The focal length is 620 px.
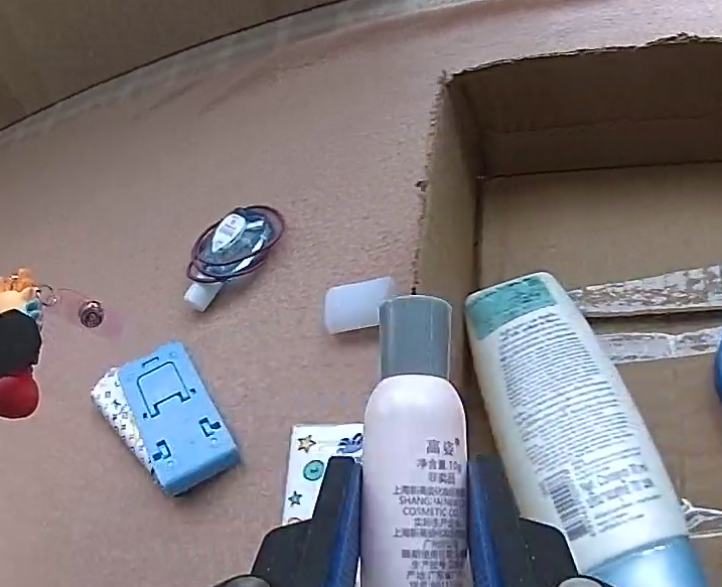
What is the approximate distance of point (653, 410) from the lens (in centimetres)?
20.3

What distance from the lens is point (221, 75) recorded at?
42.8cm

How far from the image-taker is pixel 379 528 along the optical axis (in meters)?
0.11

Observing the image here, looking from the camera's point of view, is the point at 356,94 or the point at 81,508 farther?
the point at 356,94

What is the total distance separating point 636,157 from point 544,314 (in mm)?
100

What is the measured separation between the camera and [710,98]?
223 mm

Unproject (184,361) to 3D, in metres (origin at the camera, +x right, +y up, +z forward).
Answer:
(-0.084, -0.032, 0.288)

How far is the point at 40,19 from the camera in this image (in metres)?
0.46

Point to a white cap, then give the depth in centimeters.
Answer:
(356, 306), 26.4 centimeters

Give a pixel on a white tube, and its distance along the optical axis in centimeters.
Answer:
(571, 422), 18.1 centimeters

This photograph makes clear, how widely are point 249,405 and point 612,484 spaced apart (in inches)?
6.38

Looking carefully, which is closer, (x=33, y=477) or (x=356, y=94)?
(x=33, y=477)

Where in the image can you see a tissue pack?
(313, 461)

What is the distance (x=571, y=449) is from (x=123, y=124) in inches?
16.00

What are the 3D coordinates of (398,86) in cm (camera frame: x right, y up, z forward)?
(2.0, 12.1, 35.1)

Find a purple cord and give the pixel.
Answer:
[234, 246]

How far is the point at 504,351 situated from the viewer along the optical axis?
209mm

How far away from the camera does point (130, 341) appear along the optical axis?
31.7 cm

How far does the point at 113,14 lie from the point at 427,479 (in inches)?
19.28

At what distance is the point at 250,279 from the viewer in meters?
0.31

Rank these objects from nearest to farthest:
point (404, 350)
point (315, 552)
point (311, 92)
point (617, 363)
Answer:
point (315, 552), point (404, 350), point (617, 363), point (311, 92)

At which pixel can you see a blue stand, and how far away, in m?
(173,417), 0.265 m

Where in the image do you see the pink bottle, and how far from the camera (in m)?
[415,472], 0.110 m
